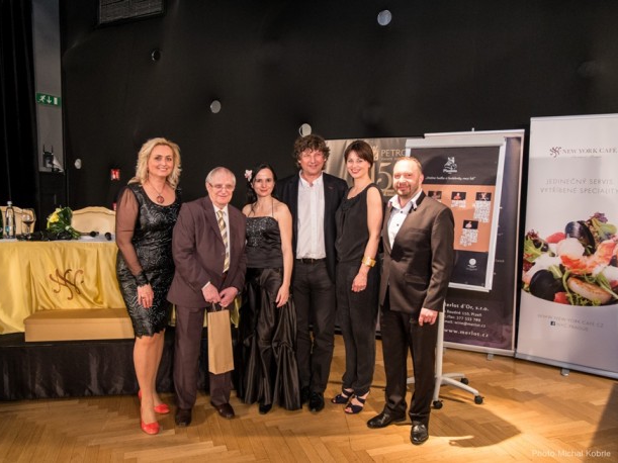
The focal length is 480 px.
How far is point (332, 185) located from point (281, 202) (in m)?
0.33

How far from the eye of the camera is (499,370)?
3.72m

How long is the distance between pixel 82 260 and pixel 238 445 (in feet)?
5.30

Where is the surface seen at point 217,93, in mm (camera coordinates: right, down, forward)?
(-1046, -1585, 5441)

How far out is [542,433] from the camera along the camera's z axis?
108 inches

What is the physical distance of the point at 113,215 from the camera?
14.9ft

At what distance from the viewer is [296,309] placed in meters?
2.92

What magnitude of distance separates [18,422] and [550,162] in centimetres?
401

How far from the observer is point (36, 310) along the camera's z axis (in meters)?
3.14

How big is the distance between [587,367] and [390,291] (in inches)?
83.6

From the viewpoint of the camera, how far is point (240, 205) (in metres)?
5.51

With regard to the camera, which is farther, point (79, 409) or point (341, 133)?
point (341, 133)

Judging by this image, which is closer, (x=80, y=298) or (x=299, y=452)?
(x=299, y=452)

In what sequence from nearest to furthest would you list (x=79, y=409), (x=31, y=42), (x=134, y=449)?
(x=134, y=449) < (x=79, y=409) < (x=31, y=42)

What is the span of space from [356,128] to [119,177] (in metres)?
3.51

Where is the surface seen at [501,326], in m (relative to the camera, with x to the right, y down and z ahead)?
(1.59, 0.78, 3.97)

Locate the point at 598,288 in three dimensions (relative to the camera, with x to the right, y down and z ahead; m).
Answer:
(2.16, 0.43, 3.58)

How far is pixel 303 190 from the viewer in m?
2.93

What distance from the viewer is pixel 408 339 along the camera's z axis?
2675 millimetres

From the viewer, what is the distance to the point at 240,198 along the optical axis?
5.45 m

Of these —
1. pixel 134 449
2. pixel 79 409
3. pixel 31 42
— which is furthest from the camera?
pixel 31 42

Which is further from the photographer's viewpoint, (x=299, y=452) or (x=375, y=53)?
(x=375, y=53)

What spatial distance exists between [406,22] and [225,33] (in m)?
2.07
